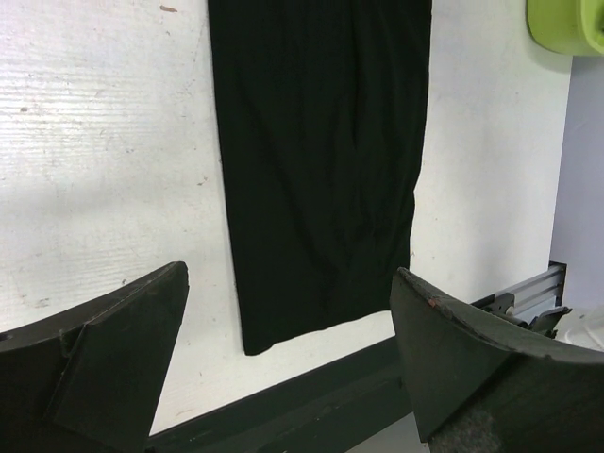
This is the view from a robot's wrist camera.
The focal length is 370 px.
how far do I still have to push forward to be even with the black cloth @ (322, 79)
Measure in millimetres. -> 256
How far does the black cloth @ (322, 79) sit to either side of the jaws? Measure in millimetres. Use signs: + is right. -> 22
